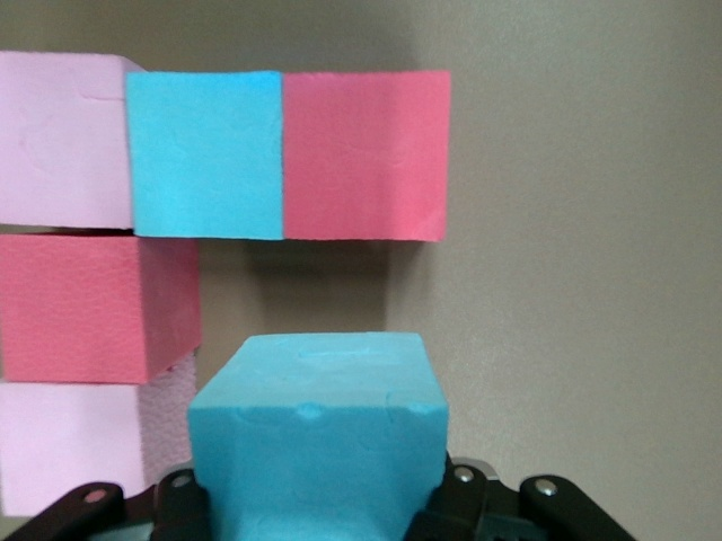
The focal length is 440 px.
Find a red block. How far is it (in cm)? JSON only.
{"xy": [102, 309], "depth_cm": 16.8}
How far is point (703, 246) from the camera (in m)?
0.210
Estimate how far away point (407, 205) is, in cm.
15.5
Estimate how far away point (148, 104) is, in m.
0.158
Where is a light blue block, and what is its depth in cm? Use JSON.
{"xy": [319, 428], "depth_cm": 9.9}
